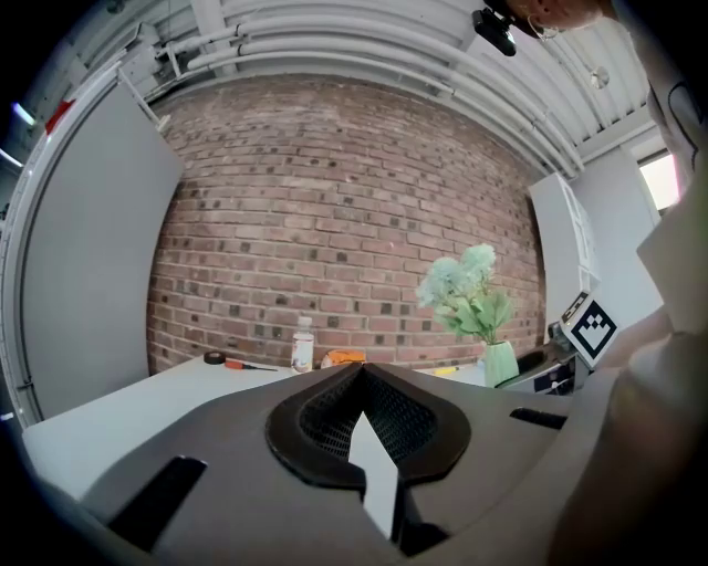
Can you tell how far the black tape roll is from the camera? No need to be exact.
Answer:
0.40 meters
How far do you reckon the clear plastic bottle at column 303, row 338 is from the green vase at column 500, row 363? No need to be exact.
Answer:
0.45 meters
